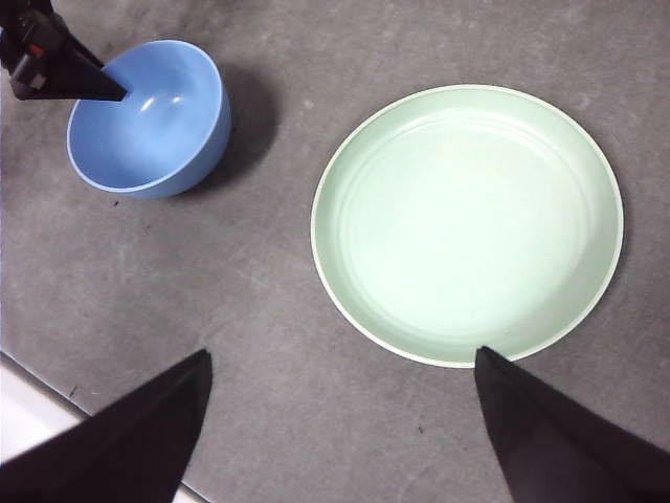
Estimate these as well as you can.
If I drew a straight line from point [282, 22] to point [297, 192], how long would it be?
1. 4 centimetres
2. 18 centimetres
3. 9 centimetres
2. 18 centimetres
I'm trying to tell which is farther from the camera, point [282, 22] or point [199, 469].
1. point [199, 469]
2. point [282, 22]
2. point [282, 22]
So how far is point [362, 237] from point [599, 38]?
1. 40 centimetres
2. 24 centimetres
2. 24 centimetres
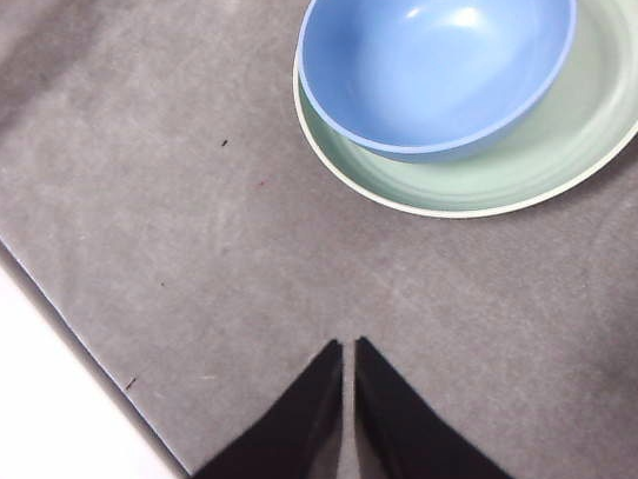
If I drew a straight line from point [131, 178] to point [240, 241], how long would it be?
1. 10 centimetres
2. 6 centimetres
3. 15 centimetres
1. 10 centimetres
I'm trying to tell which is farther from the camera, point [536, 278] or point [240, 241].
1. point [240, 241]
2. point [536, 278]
1. point [240, 241]
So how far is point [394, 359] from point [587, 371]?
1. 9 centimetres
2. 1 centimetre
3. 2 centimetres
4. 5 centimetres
1. 9 centimetres
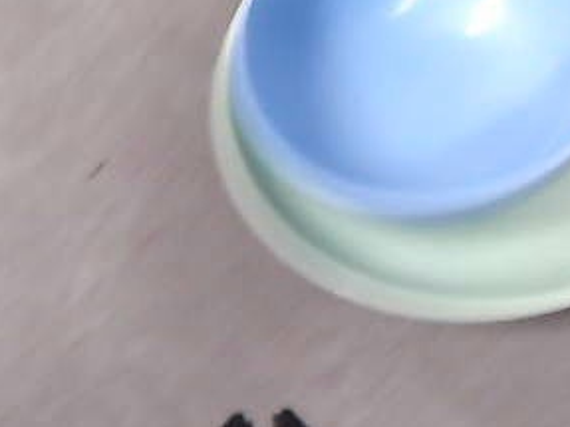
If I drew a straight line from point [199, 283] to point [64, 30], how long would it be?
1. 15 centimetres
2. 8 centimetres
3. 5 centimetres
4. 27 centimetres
1. 15 centimetres
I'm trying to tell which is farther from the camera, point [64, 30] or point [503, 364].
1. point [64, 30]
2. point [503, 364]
1. point [64, 30]
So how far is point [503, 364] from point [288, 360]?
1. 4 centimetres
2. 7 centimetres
2. 7 centimetres
